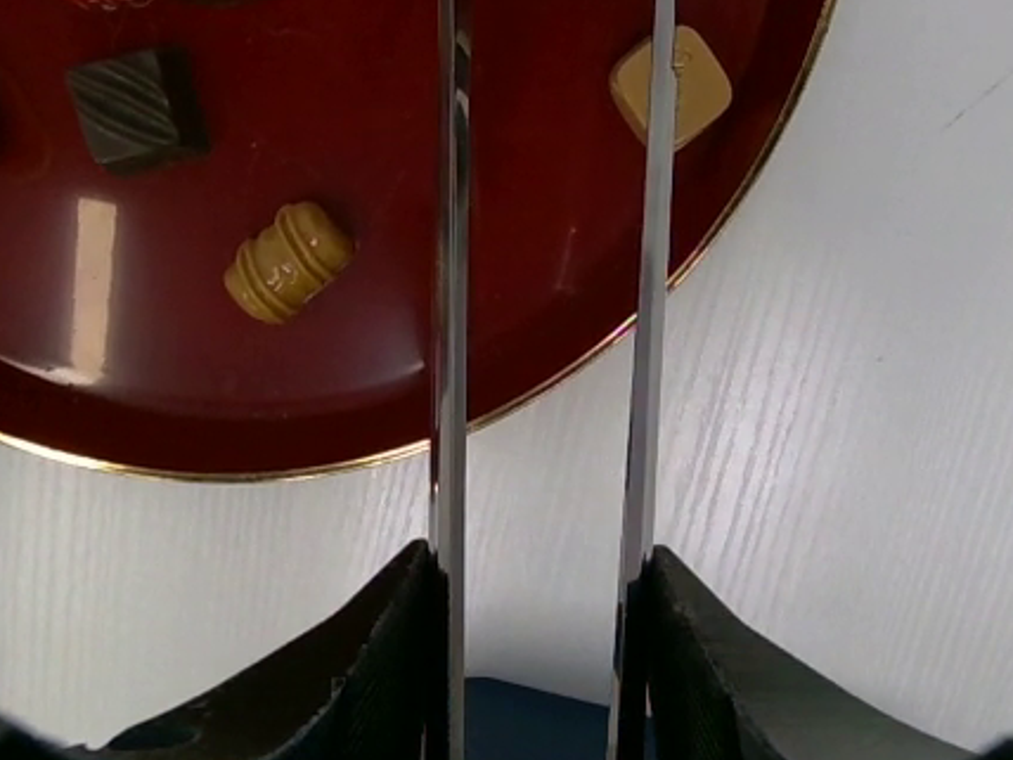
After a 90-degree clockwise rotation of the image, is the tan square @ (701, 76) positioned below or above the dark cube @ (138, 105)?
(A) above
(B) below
B
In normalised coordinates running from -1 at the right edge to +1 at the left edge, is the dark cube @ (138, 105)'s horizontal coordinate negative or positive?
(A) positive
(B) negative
A
